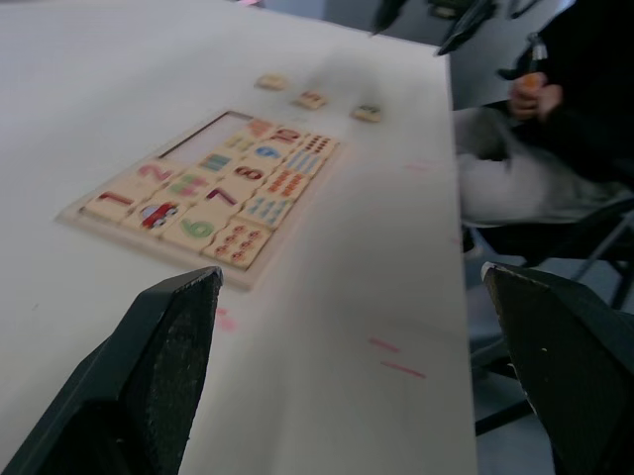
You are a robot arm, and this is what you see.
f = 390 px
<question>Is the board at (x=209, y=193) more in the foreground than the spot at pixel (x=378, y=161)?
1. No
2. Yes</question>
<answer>2.</answer>
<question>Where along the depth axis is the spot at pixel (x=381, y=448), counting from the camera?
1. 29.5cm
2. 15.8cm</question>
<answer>2.</answer>
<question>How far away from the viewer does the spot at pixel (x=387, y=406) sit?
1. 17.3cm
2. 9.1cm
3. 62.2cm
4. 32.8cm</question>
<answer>1.</answer>
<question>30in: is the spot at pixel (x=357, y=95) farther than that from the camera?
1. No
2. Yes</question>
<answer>1.</answer>
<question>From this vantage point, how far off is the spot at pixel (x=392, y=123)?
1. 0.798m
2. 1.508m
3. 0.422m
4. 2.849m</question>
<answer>3.</answer>
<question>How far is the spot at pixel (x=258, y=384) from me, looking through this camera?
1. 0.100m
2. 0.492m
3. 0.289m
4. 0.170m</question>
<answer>4.</answer>
